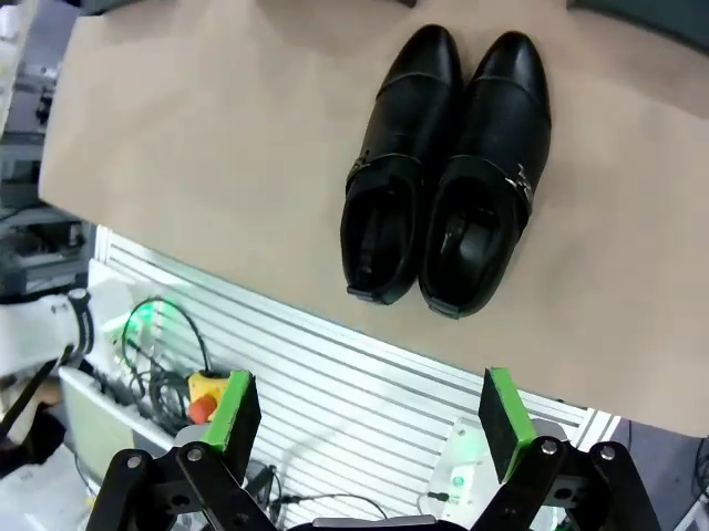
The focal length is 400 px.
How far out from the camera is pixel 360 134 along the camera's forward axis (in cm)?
40.4

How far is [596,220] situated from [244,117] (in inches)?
16.05

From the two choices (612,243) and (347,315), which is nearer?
(612,243)

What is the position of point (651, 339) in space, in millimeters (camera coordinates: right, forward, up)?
(299, 323, -66)

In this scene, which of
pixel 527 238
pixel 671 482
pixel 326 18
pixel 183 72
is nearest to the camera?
pixel 527 238

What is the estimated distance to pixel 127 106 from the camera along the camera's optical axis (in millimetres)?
523

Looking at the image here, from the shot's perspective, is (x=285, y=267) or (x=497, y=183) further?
(x=285, y=267)

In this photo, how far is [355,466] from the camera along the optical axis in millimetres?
617

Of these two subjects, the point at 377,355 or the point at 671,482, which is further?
the point at 671,482

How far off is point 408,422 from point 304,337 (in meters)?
0.207

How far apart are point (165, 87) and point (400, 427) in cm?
61.5

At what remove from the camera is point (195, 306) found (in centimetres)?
69.1

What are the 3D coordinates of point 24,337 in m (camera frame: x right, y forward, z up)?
(-0.552, 0.499, -0.107)

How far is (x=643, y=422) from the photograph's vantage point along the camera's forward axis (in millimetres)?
333

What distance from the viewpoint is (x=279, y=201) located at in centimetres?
44.6

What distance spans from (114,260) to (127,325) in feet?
0.523

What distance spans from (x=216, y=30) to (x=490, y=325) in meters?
0.505

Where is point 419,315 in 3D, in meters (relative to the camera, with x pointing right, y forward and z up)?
(0.065, 0.407, -0.043)

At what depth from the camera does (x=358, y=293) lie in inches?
12.56

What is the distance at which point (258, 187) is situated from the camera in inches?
17.86

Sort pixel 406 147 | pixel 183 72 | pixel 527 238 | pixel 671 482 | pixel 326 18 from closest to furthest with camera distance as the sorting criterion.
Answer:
pixel 406 147, pixel 527 238, pixel 326 18, pixel 183 72, pixel 671 482

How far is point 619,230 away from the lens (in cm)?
32.5

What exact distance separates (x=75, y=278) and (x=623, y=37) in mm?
2463
